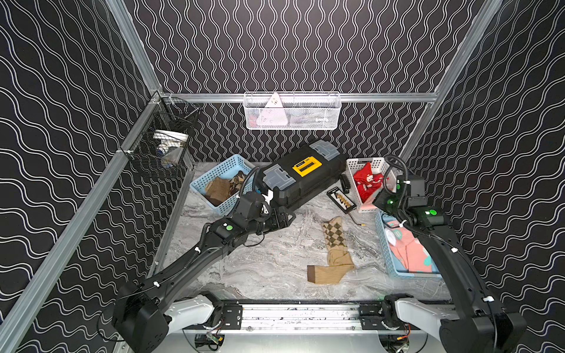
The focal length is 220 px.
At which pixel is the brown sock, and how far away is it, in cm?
(217, 192), 99.9 cm
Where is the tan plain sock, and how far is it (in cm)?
(340, 262), 87.6 cm
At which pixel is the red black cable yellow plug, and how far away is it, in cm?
(360, 224), 98.5 cm
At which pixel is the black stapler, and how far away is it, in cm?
(345, 183), 111.0 cm
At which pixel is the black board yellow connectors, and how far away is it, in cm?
(340, 199), 105.9 cm
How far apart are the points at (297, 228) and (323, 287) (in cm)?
26.4
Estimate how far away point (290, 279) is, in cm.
84.7
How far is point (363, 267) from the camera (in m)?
0.873
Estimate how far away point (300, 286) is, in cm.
82.8
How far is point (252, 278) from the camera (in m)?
0.848
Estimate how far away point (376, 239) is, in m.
0.950
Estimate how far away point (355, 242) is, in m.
0.939
